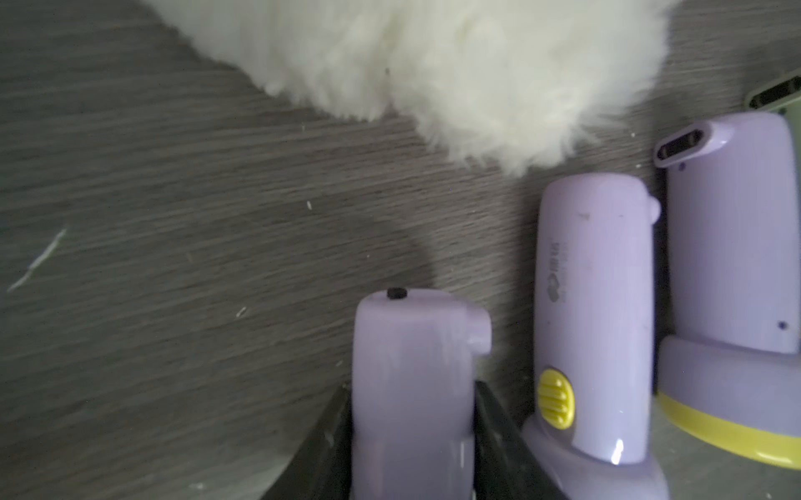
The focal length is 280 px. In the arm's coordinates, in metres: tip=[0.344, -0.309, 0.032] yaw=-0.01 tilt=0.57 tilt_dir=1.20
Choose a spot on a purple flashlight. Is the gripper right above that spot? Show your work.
Purple flashlight: at (411, 346)
Spot straight below the gripper: (408, 398)
Offset right in the picture ≈ -0.004 m
Offset up in the picture ≈ 0.024 m
Picture right, in the arm's axes = (cos(yaw), sin(yaw)) = (cos(-0.01), sin(-0.01)) = (1.000, -0.010)
Picture up, in the arm's axes = (-sin(yaw), cos(yaw)) = (0.010, 1.000)
Move = offset right × picture right + offset up × picture up = -0.004 × (1.000, -0.010) + 0.024 × (0.010, 1.000) = (-0.004, 0.024) m
New position = tip + move = (0.344, -0.309) + (-0.004, 0.024) = (0.340, -0.285) m
Length of the move = √((-0.004)² + 0.024²) = 0.024 m
Lined up (within 0.02 m)? 0.024 ≥ 0.02, so no
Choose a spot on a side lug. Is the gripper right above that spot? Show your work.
Side lug: at (478, 334)
Spot straight below the gripper: (408, 398)
Offset right in the picture ≈ 0.015 m
Offset up in the picture ≈ 0.025 m
Picture right, in the arm's axes = (cos(yaw), sin(yaw)) = (cos(-0.01), sin(-0.01)) = (1.000, -0.010)
Picture up, in the arm's axes = (-sin(yaw), cos(yaw)) = (0.010, 1.000)
Move = offset right × picture right + offset up × picture up = 0.015 × (1.000, -0.010) + 0.025 × (0.010, 1.000) = (0.015, 0.025) m
New position = tip + move = (0.344, -0.309) + (0.015, 0.025) = (0.359, -0.284) m
Length of the move = √(0.015² + 0.025²) = 0.029 m
Lined up (within 0.02 m)? 0.029 ≥ 0.02, so no
